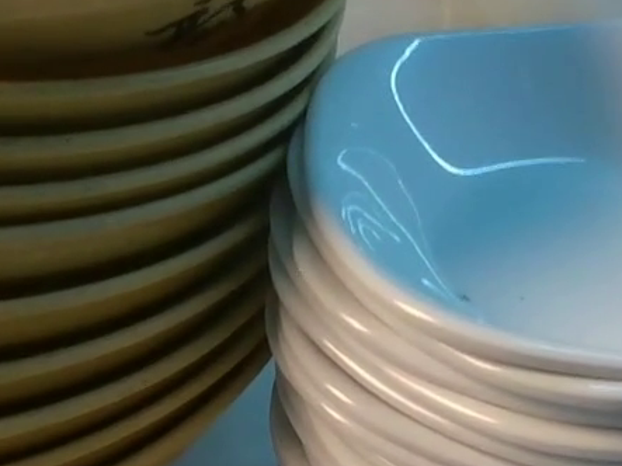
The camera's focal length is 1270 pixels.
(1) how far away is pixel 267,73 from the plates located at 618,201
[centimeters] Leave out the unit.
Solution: 10.0
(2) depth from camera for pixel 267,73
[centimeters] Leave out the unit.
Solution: 29.8
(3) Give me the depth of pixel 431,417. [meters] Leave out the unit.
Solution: 0.250
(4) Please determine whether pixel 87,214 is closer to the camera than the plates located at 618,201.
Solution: Yes.
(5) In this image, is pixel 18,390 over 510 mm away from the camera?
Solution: No.
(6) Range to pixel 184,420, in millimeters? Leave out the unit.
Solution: 312
